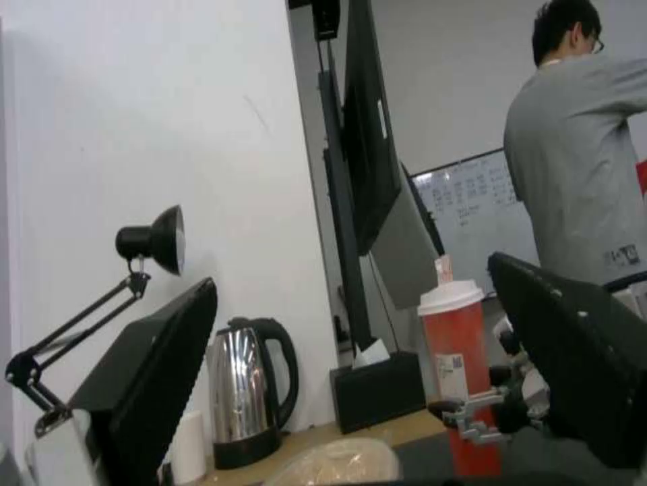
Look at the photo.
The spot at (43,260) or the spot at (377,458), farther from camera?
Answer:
The spot at (43,260).
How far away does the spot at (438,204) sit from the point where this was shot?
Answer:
Approximately 286.2 centimeters.
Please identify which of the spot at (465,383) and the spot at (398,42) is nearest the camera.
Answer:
The spot at (465,383).
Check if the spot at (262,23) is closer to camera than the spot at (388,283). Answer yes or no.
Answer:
Yes.
